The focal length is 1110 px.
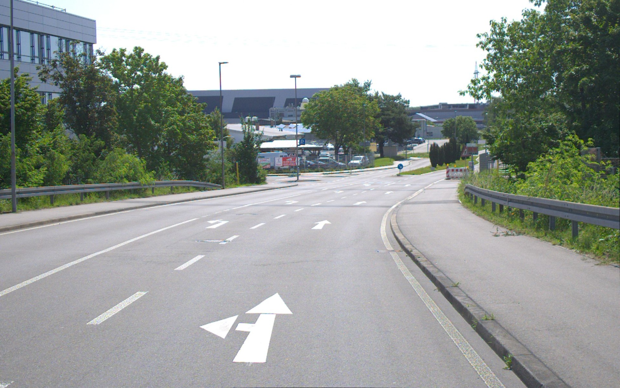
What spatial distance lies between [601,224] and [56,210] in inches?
796

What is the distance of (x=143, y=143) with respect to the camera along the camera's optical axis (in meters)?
63.7

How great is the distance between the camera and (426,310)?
1188 centimetres

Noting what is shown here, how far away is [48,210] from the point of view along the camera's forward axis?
34639 millimetres

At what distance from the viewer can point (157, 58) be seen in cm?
6370

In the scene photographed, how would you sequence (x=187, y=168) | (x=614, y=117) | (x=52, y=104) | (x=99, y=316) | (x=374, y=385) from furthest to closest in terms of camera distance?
(x=187, y=168)
(x=52, y=104)
(x=614, y=117)
(x=99, y=316)
(x=374, y=385)

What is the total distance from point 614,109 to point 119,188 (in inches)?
937

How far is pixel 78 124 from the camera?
54449 millimetres

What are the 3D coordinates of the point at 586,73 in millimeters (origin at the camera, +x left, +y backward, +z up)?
(-8413, -33421, 3502)

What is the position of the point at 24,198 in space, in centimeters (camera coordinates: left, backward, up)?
(909, -3548, -25)

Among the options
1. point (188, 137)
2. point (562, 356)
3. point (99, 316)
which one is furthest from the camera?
point (188, 137)

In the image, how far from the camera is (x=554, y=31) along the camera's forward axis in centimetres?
3732

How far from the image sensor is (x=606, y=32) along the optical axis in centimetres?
3311

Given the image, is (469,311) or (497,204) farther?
(497,204)

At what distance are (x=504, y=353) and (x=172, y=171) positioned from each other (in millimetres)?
53911

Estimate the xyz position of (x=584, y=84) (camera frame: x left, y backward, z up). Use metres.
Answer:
(-8.60, -34.43, 3.25)

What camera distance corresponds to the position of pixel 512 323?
33.1ft

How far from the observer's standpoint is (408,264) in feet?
57.5

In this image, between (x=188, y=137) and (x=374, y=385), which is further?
(x=188, y=137)

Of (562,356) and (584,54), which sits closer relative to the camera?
(562,356)

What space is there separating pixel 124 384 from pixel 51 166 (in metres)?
36.4

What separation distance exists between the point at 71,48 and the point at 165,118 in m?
8.89

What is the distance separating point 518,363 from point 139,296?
586 centimetres
